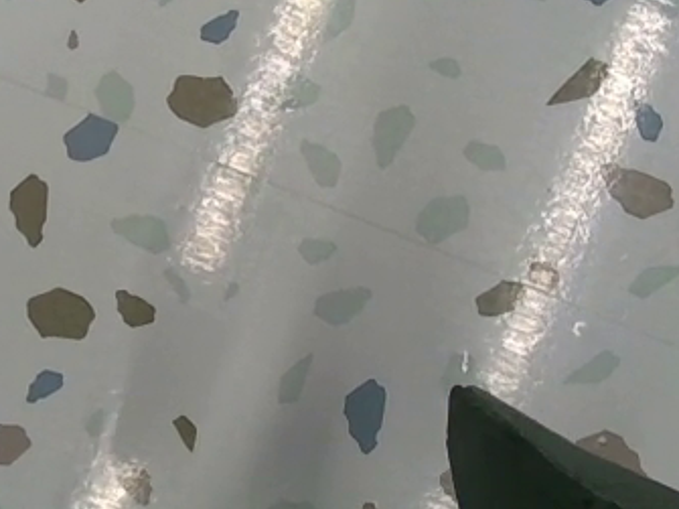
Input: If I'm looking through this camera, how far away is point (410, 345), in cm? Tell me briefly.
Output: From the lens, point (410, 345) is about 21.7 cm away.
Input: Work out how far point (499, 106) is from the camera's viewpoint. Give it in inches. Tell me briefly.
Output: Point (499, 106) is at a depth of 8.6 in.
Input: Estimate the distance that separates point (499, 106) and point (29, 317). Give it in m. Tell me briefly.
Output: Straight-line distance, point (499, 106) to point (29, 317): 0.141 m.
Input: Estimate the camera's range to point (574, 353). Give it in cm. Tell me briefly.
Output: The estimated depth of point (574, 353) from the camera is 21.9 cm.
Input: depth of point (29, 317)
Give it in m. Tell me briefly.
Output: Looking through the camera, point (29, 317) is about 0.213 m away.
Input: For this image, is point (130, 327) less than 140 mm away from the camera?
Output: Nope
